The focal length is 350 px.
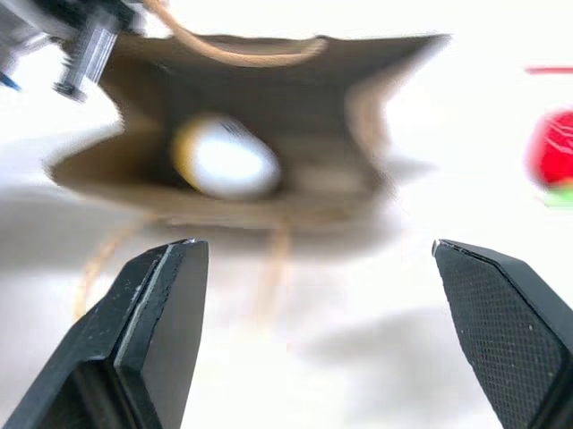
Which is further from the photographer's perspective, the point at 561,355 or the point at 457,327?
the point at 457,327

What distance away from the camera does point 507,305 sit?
2.72 inches

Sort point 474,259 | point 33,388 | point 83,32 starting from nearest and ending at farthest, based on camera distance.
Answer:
point 33,388, point 474,259, point 83,32

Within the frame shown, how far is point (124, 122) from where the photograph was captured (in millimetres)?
220

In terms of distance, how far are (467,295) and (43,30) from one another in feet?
0.731

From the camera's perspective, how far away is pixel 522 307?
0.065 m

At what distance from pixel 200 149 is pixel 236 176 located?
27mm

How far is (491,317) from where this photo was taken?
75mm

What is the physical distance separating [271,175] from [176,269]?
0.529 ft

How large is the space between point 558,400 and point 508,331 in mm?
13

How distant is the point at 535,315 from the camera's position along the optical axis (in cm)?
6.2

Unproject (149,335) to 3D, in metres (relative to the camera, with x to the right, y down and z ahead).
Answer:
(-0.022, 0.020, 0.058)

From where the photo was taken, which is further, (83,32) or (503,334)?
(83,32)

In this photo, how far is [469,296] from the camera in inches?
3.27

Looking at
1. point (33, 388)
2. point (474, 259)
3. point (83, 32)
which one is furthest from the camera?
point (83, 32)

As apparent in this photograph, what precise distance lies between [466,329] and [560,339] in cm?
2.8

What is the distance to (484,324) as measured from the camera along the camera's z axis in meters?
0.077

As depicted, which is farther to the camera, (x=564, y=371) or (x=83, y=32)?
(x=83, y=32)

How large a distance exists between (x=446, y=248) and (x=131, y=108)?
19.6cm

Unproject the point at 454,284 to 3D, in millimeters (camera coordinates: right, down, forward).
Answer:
(45, 19, 90)

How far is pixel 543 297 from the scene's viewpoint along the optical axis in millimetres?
65

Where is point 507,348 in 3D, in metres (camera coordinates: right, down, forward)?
(0.045, 0.027, 0.069)

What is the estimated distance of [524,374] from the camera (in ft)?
0.211
